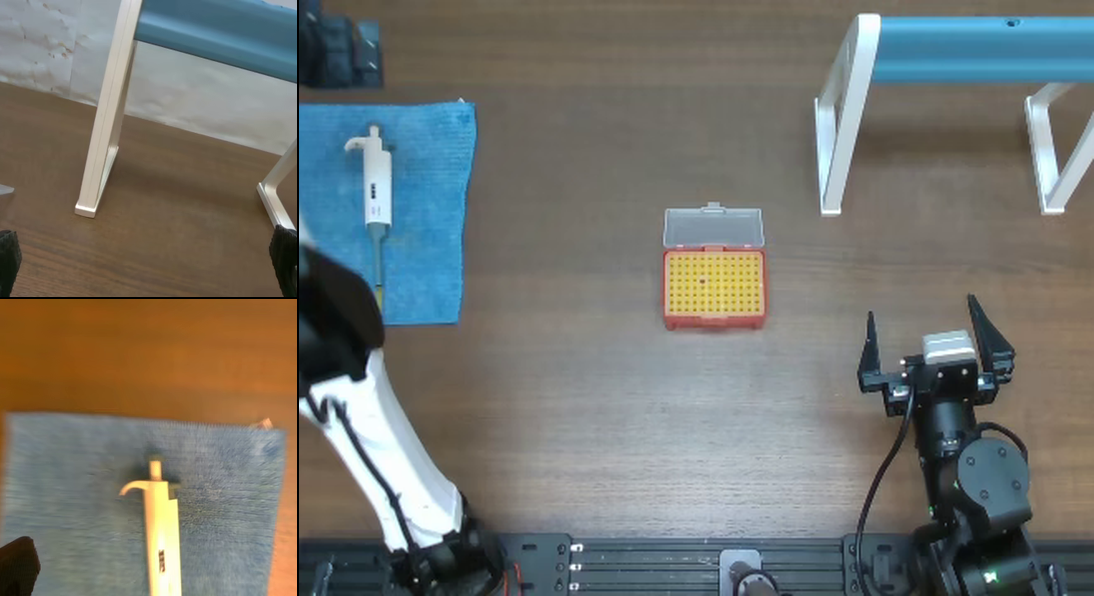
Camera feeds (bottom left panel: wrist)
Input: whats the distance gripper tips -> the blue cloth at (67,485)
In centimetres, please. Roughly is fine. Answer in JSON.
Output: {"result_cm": 21}
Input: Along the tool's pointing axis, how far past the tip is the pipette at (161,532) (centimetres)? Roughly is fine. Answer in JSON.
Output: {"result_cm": 13}
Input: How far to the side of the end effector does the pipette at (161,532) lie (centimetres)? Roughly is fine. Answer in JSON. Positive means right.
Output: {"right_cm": -1}
